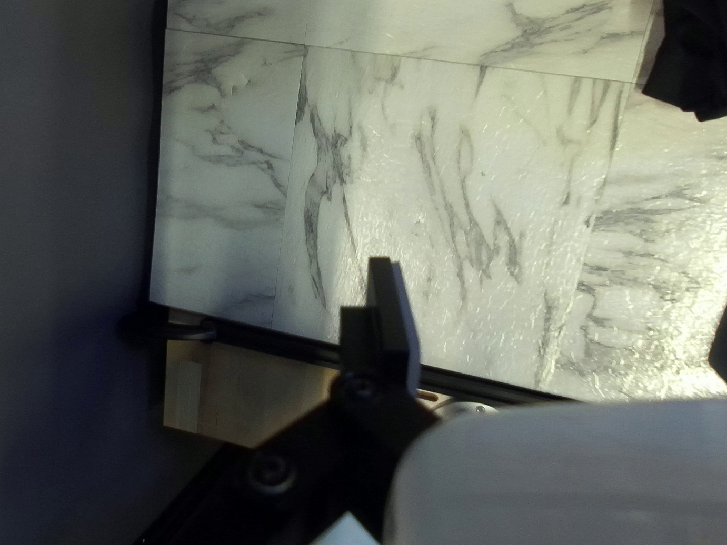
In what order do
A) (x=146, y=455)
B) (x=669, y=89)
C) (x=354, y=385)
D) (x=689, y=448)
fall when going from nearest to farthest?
(x=689, y=448)
(x=354, y=385)
(x=669, y=89)
(x=146, y=455)

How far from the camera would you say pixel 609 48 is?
0.526 meters

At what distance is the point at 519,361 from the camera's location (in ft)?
1.977

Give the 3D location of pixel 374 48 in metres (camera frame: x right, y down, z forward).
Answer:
(0.009, -0.219, 0.563)

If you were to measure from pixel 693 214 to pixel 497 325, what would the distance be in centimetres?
20.2

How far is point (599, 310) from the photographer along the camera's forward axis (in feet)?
1.891

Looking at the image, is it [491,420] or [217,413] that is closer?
[491,420]

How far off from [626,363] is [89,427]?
1.937 feet

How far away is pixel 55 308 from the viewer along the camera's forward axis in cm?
55.1

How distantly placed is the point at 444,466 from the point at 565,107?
532 mm

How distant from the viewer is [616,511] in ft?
0.213

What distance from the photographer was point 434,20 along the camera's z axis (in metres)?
0.547

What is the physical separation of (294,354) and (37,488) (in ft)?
1.015

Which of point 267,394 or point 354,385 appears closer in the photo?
point 354,385

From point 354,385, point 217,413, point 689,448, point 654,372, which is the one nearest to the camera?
point 689,448

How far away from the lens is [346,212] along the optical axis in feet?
1.980

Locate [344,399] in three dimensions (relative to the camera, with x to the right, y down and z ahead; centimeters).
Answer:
(-0.3, 2.2, 10.0)

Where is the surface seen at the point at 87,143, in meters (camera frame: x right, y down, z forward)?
(-0.273, -0.128, 0.545)

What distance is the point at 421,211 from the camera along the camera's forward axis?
1.932 feet

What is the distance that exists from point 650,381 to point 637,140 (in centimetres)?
23.4

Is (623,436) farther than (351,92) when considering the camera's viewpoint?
No

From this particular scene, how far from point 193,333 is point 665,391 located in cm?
49.4

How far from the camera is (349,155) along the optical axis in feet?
1.937
